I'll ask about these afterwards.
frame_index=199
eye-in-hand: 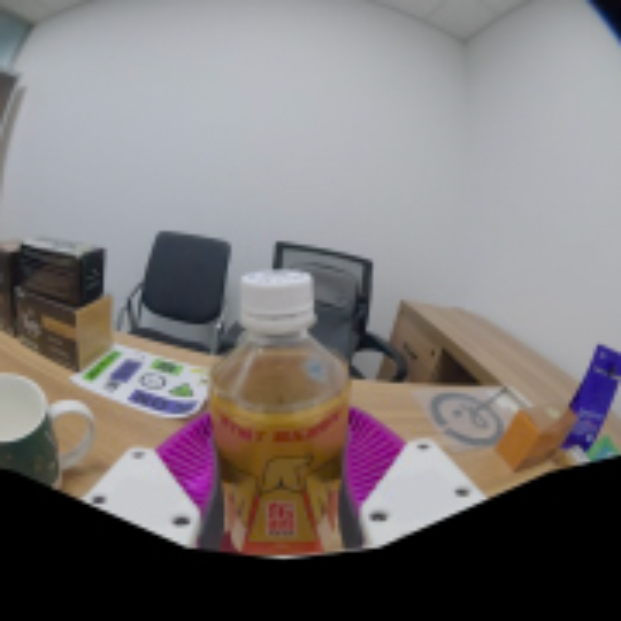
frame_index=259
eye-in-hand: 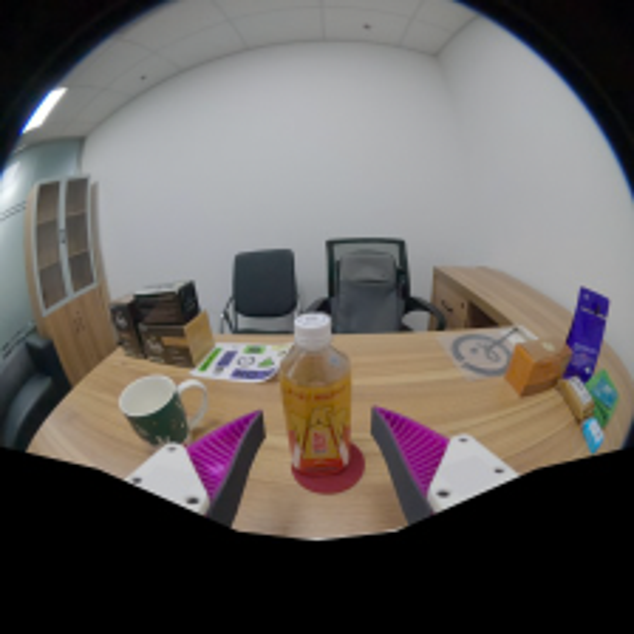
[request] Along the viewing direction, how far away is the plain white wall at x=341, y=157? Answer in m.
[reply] 1.34
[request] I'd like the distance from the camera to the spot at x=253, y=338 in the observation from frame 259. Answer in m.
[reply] 0.58
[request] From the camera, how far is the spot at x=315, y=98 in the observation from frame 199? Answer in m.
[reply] 1.30
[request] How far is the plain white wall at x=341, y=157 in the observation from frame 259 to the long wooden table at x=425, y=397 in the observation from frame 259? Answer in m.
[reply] 1.50
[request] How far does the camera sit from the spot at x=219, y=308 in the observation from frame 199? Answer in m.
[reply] 1.29
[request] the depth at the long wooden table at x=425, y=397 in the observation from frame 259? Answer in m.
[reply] 0.36
